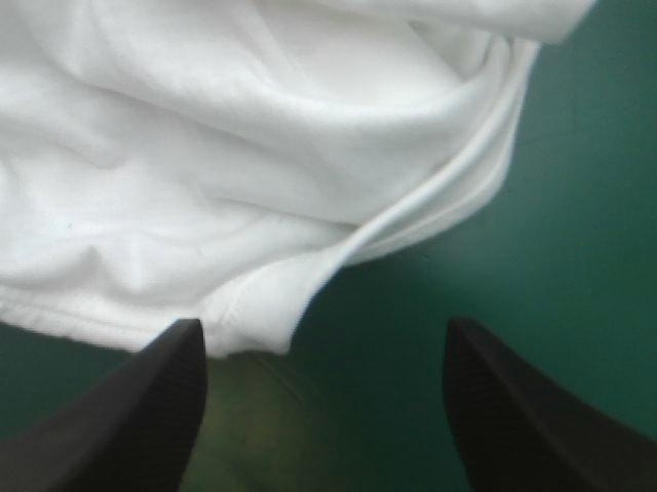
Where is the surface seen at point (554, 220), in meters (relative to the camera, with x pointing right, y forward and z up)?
(0.073, 0.162, 0.000)

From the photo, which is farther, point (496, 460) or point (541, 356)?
point (541, 356)

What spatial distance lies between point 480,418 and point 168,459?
0.195 feet

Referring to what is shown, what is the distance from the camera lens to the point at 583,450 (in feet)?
0.22

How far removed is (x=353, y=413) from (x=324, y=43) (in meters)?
0.12

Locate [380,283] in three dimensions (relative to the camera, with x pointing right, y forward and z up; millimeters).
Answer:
(19, 167, -21)

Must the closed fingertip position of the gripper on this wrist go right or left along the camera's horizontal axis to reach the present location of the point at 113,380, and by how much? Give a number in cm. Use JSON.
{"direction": "left", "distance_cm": 3.8}

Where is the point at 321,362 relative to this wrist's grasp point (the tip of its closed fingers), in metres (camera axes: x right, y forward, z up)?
(-0.002, 0.049, -0.016)

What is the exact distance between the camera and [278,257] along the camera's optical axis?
0.528ft

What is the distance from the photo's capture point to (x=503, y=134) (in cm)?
16.0

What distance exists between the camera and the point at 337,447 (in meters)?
0.17

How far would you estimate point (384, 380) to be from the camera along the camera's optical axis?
0.552ft

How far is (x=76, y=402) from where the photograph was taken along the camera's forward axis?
81mm

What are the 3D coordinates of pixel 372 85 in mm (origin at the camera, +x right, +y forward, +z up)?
(15, 155, 42)

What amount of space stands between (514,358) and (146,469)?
0.07 meters

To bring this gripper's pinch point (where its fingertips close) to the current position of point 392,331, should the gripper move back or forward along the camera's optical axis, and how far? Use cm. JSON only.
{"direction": "forward", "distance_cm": 4.7}

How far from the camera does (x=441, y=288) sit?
0.546ft

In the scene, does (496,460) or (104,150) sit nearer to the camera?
(496,460)

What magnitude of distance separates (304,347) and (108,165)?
0.09 m

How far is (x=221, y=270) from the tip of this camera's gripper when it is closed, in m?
0.05

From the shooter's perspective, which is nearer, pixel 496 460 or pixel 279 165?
pixel 496 460

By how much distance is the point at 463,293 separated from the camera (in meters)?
0.17

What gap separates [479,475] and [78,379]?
0.13 m

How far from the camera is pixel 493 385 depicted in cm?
9.1

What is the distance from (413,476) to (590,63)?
14.5cm
